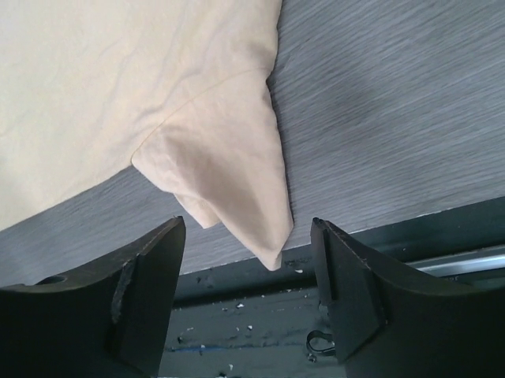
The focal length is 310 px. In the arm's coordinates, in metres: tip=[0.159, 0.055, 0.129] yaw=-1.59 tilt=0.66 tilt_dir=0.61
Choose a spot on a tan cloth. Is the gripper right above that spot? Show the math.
Tan cloth: at (113, 84)
Going straight down, the gripper lands at: (311, 165)
Gap right in the image ≈ -0.195 m
Gap up in the image ≈ 0.059 m
Image right, in the arm's axes = (cos(yaw), sin(yaw)) = (cos(-1.59), sin(-1.59)) = (-0.019, -1.000)
Image up, in the arm's axes = (-sin(yaw), cos(yaw)) = (1.000, -0.019)
Move = gap right × image right + gap up × image up = -0.195 × (-0.019, -1.000) + 0.059 × (1.000, -0.019) = (0.063, 0.194) m
New position = tip + move = (0.159, 0.055) + (0.063, 0.194) = (0.222, 0.249) m
Length of the move = √(0.063² + 0.194²) = 0.204 m
Lined up (within 0.02 m)? 0.204 ≥ 0.02, so no
